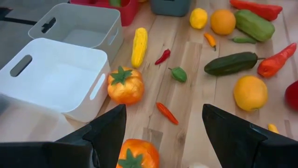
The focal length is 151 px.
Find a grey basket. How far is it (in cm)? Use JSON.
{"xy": [79, 23], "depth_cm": 44.8}
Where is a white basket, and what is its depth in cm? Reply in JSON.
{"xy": [51, 74], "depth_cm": 38.0}
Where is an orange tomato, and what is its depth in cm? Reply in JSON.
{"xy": [135, 155], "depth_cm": 21.7}
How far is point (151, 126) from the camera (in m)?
0.301
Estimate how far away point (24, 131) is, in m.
0.309
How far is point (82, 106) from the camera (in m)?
0.256
